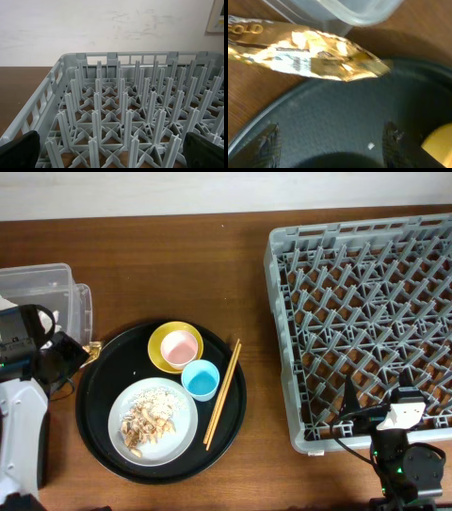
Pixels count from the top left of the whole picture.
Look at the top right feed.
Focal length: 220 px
**How far is the fingertip position from the gold wrapper at (285, 52) in inches?**
The gap is 3 inches.

